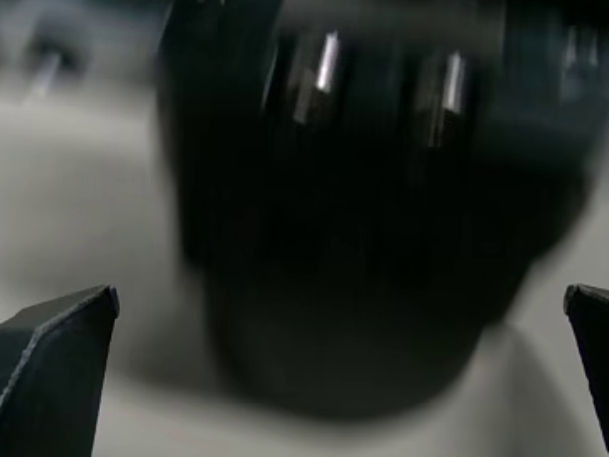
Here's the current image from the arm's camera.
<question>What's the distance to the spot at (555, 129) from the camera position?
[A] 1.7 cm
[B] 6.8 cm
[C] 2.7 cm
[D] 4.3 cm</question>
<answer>B</answer>
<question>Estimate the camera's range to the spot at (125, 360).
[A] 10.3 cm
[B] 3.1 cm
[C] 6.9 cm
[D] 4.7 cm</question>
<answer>A</answer>
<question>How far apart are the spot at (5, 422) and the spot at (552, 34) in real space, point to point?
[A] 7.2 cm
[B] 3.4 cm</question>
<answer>A</answer>
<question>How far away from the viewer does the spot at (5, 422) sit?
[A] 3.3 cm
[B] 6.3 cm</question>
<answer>B</answer>
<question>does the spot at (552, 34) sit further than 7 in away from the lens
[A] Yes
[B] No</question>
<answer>B</answer>
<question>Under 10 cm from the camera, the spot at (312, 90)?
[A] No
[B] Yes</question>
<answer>B</answer>
